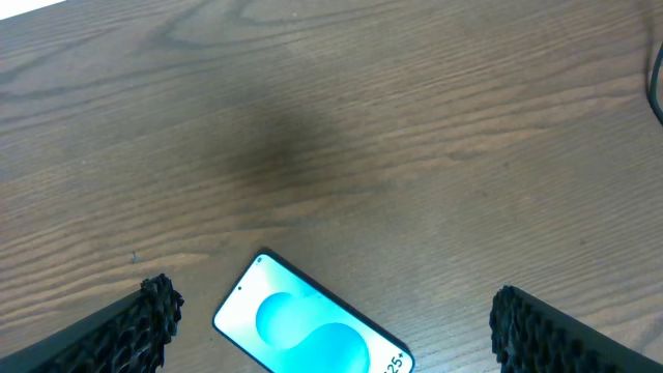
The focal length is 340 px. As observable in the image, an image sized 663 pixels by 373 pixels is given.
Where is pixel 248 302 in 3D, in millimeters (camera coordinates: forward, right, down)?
(281, -72, 96)

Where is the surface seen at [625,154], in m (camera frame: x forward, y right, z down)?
(0.318, 0.278, -0.030)

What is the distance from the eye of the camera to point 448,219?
0.305 metres

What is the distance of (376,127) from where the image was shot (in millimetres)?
334

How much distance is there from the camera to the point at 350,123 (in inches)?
13.24

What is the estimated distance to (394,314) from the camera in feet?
0.930

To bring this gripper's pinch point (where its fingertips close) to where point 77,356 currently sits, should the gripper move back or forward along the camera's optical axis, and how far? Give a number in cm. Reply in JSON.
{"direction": "back", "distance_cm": 3.1}

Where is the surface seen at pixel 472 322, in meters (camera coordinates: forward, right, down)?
(0.279, 0.116, 0.114)

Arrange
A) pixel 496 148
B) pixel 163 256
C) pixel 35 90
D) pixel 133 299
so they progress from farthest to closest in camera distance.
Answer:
1. pixel 35 90
2. pixel 496 148
3. pixel 163 256
4. pixel 133 299

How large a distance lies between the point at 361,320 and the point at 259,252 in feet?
0.347

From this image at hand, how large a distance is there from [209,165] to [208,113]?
0.188 ft

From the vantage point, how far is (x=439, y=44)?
0.361m

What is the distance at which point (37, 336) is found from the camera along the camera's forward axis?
0.286 metres

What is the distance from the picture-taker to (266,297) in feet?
0.924

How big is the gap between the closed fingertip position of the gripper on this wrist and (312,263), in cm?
20.6

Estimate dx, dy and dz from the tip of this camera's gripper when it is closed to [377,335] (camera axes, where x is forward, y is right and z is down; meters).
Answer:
(0.175, 0.036, 0.086)

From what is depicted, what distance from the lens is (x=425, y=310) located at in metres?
0.283

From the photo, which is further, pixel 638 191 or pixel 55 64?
pixel 55 64

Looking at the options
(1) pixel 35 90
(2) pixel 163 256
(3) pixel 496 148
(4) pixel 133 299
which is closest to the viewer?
(4) pixel 133 299

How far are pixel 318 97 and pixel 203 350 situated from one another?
0.255m

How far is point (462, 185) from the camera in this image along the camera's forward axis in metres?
0.314

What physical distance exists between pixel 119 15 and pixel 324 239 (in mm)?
354

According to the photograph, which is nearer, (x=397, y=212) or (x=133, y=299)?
(x=133, y=299)

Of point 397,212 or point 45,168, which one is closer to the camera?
point 397,212

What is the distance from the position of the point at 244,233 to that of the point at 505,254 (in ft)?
0.763

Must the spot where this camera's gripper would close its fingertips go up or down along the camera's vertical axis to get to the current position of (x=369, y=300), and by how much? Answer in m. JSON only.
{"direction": "down", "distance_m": 0.064}

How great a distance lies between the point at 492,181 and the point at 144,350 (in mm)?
306
